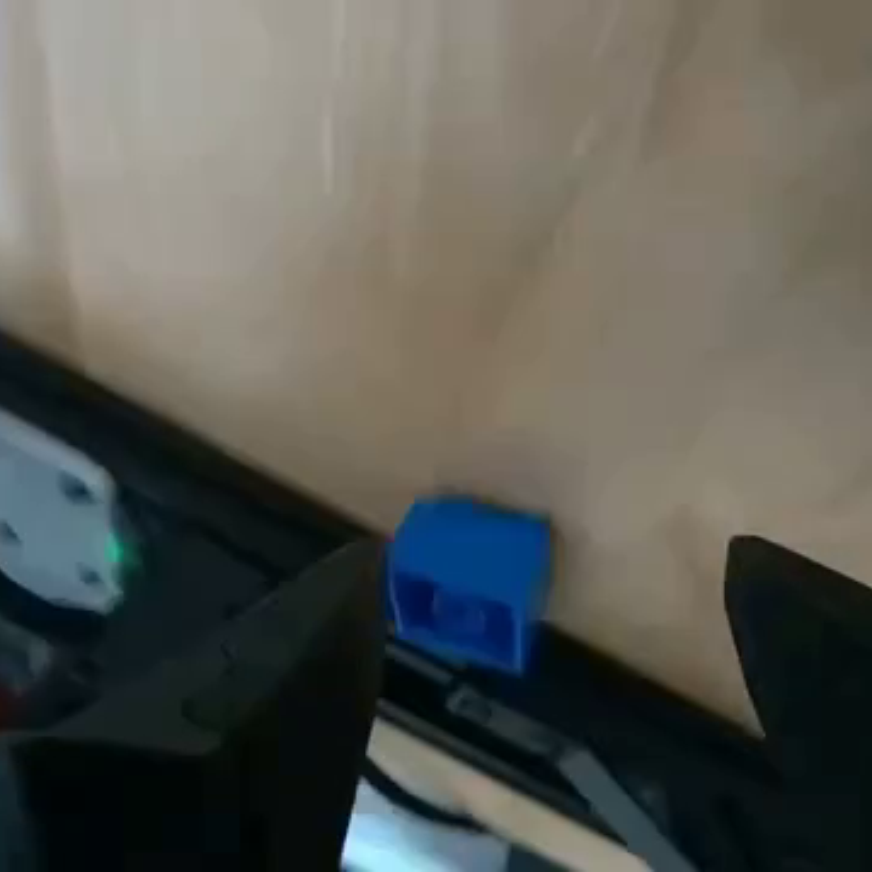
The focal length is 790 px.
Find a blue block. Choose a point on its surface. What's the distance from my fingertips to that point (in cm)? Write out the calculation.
Where the fingertips would meet: pixel (551, 580), depth ≈ 11.0 cm
Blue block: pixel (468, 577), depth ≈ 16.8 cm
Forward = object depth − fingertip depth = 16.8 − 11.0 = 5.8 cm
Right of the fingertips ≈ -1.2 cm
Down from the fingertips ≈ 1.0 cm
Distance = √(forward² + right² + down²) = √(5.8² + (-1.2)² + 1.0²) = 6.0 cm
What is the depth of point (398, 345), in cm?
15.8
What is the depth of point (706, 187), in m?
0.110
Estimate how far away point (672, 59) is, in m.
0.100
